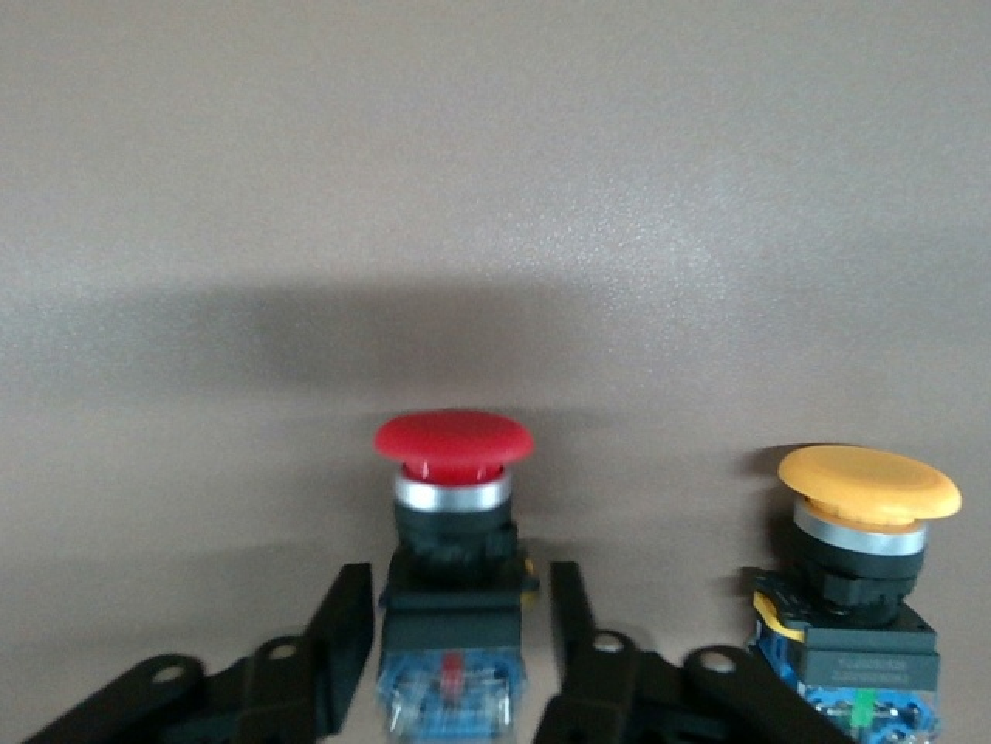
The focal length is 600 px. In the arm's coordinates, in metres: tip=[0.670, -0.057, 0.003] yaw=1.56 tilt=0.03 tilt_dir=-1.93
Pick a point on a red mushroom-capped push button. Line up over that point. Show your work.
Red mushroom-capped push button: pixel (454, 535)
Where the gripper would land: (459, 592)
Offset right in the image: about 0.001 m
Offset up in the image: about 0.026 m
Image right, in the arm's axes = (cos(yaw), sin(yaw)) = (cos(1.56), sin(1.56)) = (0.011, 1.000)
Image up, in the arm's axes = (-sin(yaw), cos(yaw)) = (-1.000, 0.011)
Move = offset right * image right + offset up * image up = 0.001 * (0.011, 1.000) + 0.026 * (-1.000, 0.011) = (-0.026, 0.001) m
Target = tip + move = (0.670, -0.057) + (-0.026, 0.001) = (0.644, -0.056) m
Length of the move = sqrt((-0.026)^2 + 0.001^2) = 0.026 m
Lined up before moving (within 0.02 m)? 0.026 >= 0.02, so no
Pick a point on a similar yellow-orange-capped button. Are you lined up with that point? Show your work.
Similar yellow-orange-capped button: pixel (864, 566)
Where the gripper would land: (459, 592)
Offset right in the image: about 0.097 m
Offset up in the image: about 0.017 m
Image right, in the arm's axes = (cos(yaw), sin(yaw)) = (cos(1.56), sin(1.56)) = (0.011, 1.000)
Image up, in the arm's axes = (-sin(yaw), cos(yaw)) = (-1.000, 0.011)
Move = offset right * image right + offset up * image up = 0.097 * (0.011, 1.000) + 0.017 * (-1.000, 0.011) = (-0.016, 0.097) m
Target = tip + move = (0.670, -0.057) + (-0.016, 0.097) = (0.654, 0.040) m
Length of the move = sqrt((-0.016)^2 + 0.097^2) = 0.098 m
Lined up (within 0.02 m)? 0.098 >= 0.02, so no
